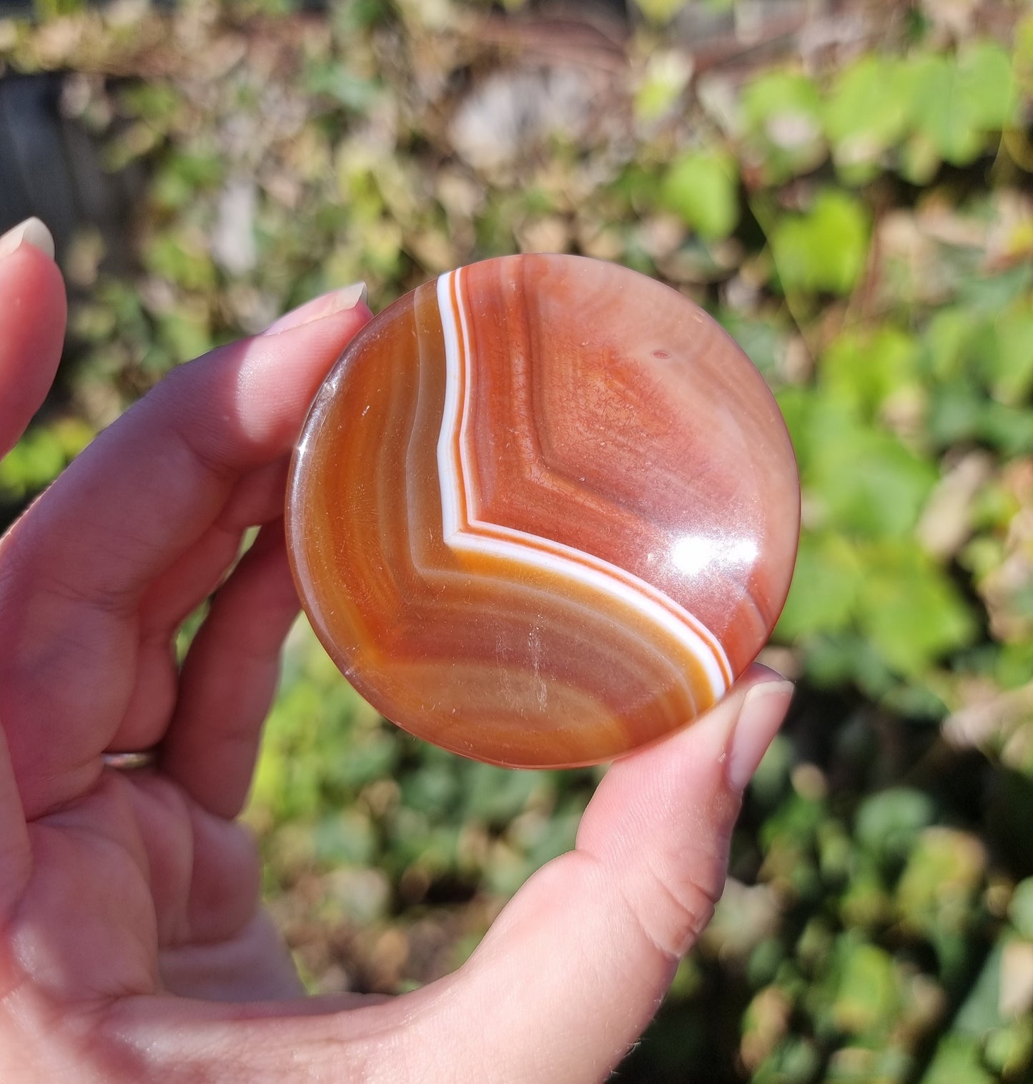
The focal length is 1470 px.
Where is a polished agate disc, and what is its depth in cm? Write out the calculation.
Position in the image: (543, 512)
Endpoints: (400, 724), (686, 299)
Span in pixels = √((686 - 400)² + (724 - 299)²) = 512 px
Physical span ≈ 5.9 cm
Distance from the camera = focal length × physical span / span in pixels = 1470 × 5.9 / 512 = 16.9 cm
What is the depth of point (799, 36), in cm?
22.6
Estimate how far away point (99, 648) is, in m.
0.187
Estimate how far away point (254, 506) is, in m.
0.210
